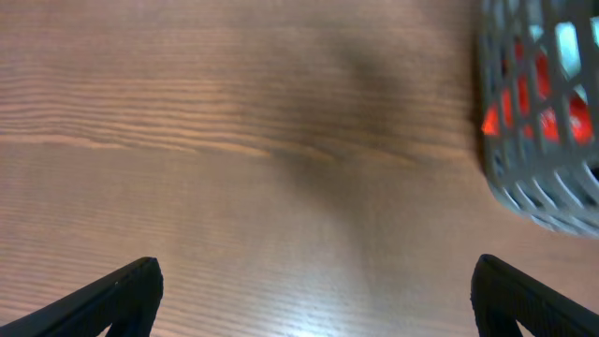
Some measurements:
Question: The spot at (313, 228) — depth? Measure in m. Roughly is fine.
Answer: 0.28

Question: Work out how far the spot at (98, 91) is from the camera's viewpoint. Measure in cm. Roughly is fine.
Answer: 34

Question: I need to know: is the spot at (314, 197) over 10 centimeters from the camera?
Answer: yes

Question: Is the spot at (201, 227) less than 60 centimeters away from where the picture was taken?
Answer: yes

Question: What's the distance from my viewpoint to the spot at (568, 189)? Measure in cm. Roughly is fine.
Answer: 15

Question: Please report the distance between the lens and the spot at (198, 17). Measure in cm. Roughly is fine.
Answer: 35

